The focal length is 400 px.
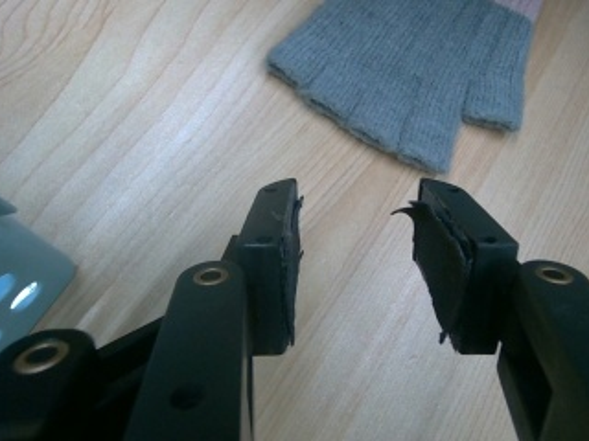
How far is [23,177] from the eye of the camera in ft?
0.49

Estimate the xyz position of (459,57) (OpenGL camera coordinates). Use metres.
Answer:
(0.080, 0.079, -0.187)

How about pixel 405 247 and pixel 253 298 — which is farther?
pixel 405 247

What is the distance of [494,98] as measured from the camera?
0.592 feet

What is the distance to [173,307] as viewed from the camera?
2.68 inches

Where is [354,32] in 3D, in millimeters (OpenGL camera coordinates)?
(28, 88, -182)

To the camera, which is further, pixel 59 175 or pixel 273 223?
pixel 59 175

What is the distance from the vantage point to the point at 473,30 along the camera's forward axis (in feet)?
0.63

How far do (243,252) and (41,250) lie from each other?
2.69 inches

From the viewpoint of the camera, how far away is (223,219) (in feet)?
0.50

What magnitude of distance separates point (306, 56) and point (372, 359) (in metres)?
0.13

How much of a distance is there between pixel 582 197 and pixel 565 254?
0.108 ft

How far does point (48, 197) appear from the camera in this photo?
0.484 feet

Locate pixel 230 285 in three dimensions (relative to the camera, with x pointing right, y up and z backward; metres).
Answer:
(-0.011, -0.012, -0.073)

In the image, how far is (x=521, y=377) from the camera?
0.223ft

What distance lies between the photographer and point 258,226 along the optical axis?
8.5 cm

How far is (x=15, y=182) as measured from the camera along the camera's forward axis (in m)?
0.15

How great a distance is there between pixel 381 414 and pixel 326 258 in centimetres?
5.9

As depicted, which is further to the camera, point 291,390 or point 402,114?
point 402,114

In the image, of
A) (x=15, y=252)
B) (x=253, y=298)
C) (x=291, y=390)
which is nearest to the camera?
(x=253, y=298)

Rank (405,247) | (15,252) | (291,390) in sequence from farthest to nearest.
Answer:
(405,247)
(291,390)
(15,252)

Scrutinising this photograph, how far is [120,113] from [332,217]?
0.09m

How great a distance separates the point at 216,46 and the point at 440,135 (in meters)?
0.11
